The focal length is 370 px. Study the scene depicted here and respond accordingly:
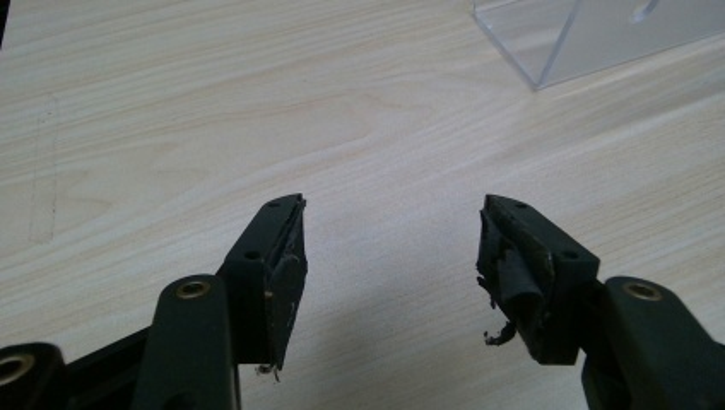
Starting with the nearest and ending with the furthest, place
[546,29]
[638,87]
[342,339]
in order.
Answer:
[342,339]
[638,87]
[546,29]

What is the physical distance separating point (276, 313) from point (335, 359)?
0.204 ft

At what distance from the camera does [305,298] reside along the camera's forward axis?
138 mm

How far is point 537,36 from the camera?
0.20m

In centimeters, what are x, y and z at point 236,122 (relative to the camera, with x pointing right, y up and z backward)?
(-6.1, 4.0, -18.0)

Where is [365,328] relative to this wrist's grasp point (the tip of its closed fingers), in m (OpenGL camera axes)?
(-0.009, -0.036, -0.018)

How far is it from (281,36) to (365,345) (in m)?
0.17

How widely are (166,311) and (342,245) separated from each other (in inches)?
3.50

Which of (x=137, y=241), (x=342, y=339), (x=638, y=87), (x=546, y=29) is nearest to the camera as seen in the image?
(x=342, y=339)

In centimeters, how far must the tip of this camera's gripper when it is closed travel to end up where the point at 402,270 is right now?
3.3

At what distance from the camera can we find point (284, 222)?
3.35 inches

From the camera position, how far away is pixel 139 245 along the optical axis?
0.15 m

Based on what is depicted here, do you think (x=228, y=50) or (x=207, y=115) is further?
(x=228, y=50)

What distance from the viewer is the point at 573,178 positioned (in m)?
0.15

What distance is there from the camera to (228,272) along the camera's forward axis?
0.231ft

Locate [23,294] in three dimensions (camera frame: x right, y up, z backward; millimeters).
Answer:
(-132, -35, -143)

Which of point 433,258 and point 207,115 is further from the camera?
point 207,115

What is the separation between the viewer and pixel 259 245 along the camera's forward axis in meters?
0.07

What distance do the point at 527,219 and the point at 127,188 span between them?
0.16m

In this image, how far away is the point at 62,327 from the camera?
5.39 inches

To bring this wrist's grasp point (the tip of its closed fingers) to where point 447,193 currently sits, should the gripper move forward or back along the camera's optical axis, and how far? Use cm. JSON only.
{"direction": "forward", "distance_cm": 4.1}

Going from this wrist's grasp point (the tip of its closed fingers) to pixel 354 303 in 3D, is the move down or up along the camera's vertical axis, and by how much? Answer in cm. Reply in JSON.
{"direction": "down", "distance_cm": 2.8}

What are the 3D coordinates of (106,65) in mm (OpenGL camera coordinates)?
(-142, 78, -205)

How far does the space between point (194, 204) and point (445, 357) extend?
0.12 meters

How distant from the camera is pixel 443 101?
179 millimetres

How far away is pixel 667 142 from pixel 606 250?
64 mm
